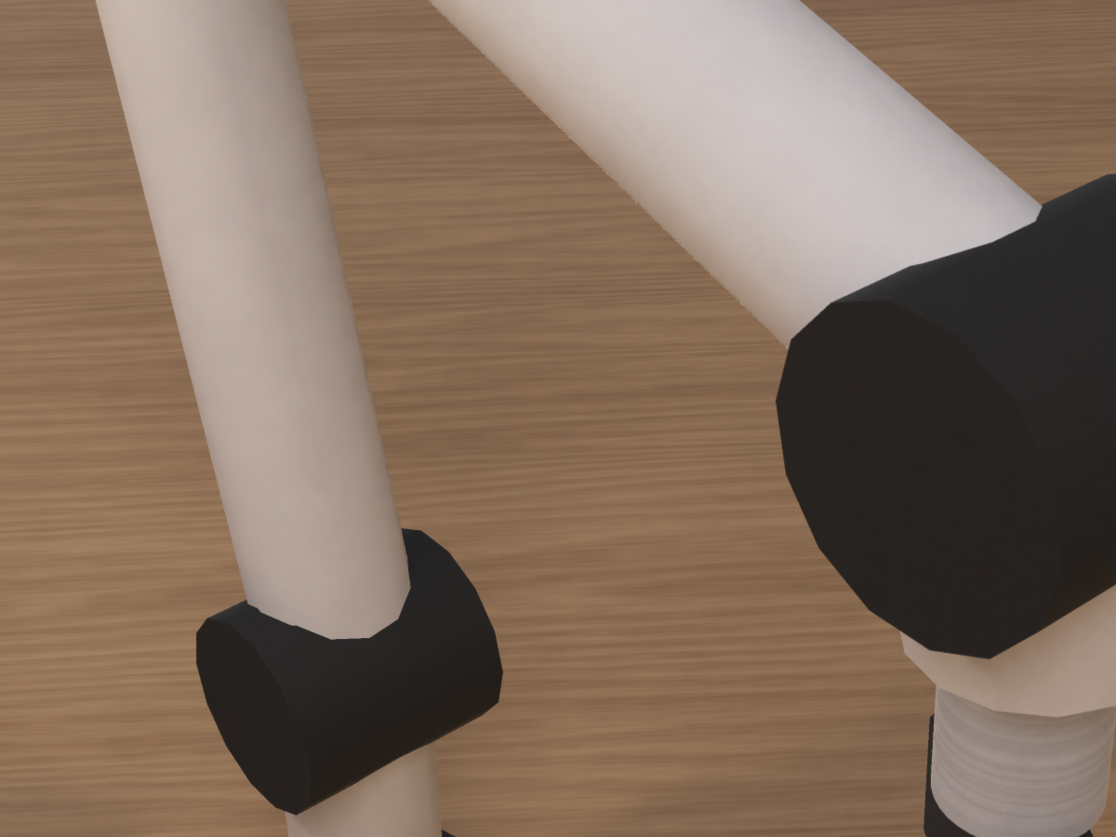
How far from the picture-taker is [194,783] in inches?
45.29

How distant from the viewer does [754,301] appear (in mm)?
563

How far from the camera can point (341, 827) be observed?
955 mm

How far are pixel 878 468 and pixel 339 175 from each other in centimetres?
124.5

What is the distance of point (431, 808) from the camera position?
97.9 cm

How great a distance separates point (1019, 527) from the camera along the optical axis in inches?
19.20

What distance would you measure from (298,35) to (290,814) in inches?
43.70

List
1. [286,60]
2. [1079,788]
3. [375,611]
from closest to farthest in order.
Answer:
[1079,788] → [286,60] → [375,611]

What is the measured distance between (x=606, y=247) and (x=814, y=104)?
3.504ft

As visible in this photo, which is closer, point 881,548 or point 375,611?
point 881,548

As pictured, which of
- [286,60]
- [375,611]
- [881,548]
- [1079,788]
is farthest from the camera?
[375,611]

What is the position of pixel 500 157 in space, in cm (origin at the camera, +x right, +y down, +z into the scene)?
(-4.6, -20.9, 174.2)

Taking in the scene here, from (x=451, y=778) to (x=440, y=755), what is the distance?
19 millimetres

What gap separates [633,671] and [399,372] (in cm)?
34.9

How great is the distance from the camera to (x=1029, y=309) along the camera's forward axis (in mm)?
491

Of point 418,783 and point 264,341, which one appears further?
point 418,783

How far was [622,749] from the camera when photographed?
1166 mm

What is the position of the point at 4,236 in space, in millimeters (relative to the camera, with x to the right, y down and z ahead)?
(-420, -138, 1650)

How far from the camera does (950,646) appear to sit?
0.523 meters

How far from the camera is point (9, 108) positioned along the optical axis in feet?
6.024

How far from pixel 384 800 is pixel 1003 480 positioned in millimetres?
520

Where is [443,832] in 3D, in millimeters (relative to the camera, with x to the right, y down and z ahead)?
(-56, 203, 1067)
